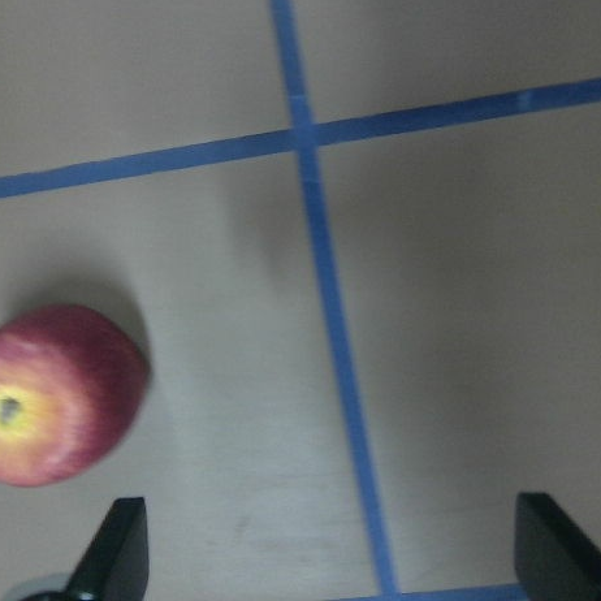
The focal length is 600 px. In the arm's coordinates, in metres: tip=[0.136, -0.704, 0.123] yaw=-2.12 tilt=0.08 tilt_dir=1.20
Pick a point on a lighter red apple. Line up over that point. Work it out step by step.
Lighter red apple: at (47, 393)
Going straight down, the gripper lands at: (330, 373)
Offset right in the image ≈ -0.116 m
Offset up in the image ≈ 0.008 m, ignoring height (the point only appears below the landing spot because of the viewpoint)
Image right, in the arm's axes = (cos(yaw), sin(yaw)) = (cos(-2.12), sin(-2.12)) = (-0.522, -0.853)
Image up, in the arm's axes = (-sin(yaw), cos(yaw)) = (0.853, -0.522)
Move = offset right * image right + offset up * image up = -0.116 * (-0.522, -0.853) + 0.008 * (0.853, -0.522) = (0.067, 0.095) m
New position = tip + move = (0.136, -0.704) + (0.067, 0.095) = (0.203, -0.609) m
Length of the move = sqrt(0.067^2 + 0.095^2) = 0.116 m
Already lined up (within 0.02 m)? 0.116 >= 0.02, so no
